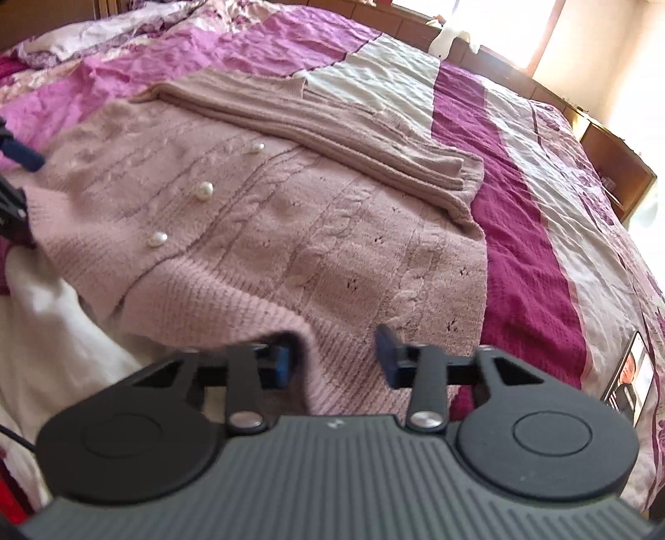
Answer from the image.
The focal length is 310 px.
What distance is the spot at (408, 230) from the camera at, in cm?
23.8 cm.
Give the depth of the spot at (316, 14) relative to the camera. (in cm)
109.0 cm.
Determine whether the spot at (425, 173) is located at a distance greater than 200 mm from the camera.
Yes.
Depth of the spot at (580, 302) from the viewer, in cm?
25.5 cm.
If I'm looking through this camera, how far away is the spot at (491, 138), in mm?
617 mm.
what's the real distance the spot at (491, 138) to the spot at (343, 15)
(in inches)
79.1 in.
